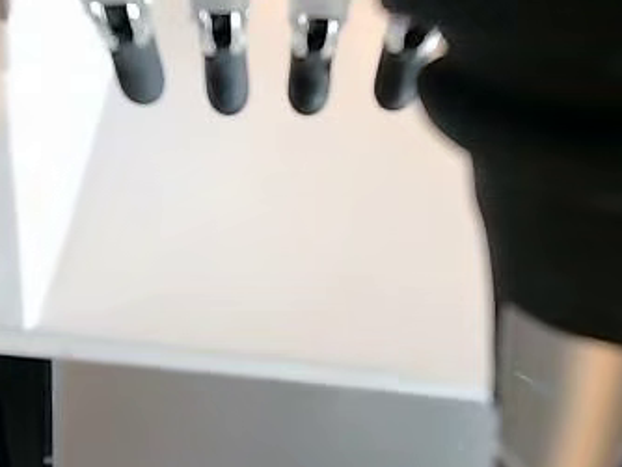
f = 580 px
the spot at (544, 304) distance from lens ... 2.8in
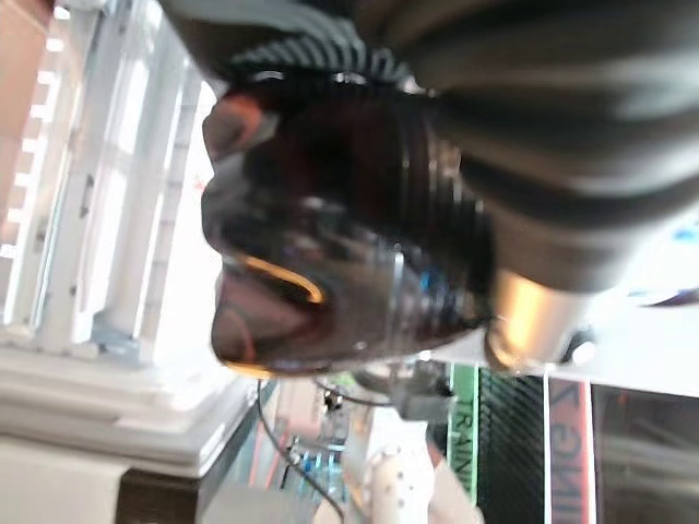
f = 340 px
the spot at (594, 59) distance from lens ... 1.6in
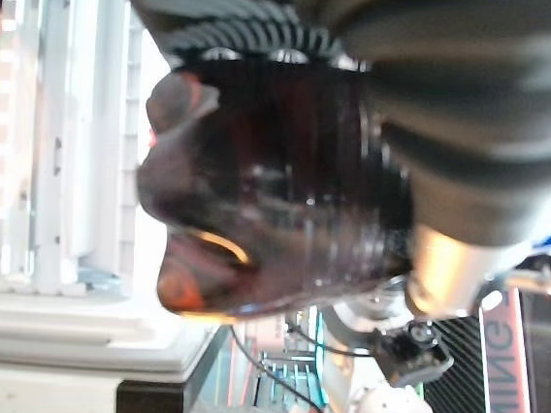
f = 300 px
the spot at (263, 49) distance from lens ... 3.3in
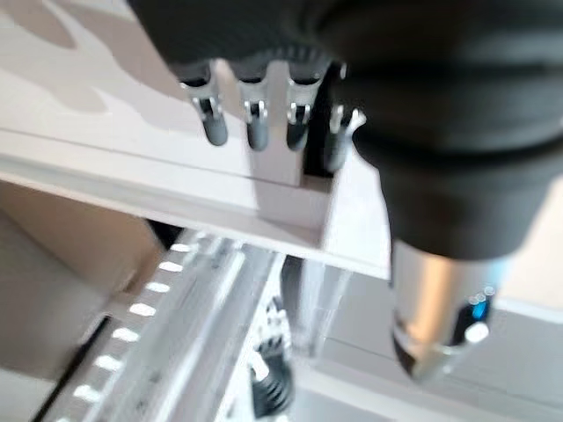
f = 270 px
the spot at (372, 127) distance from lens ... 2.4in
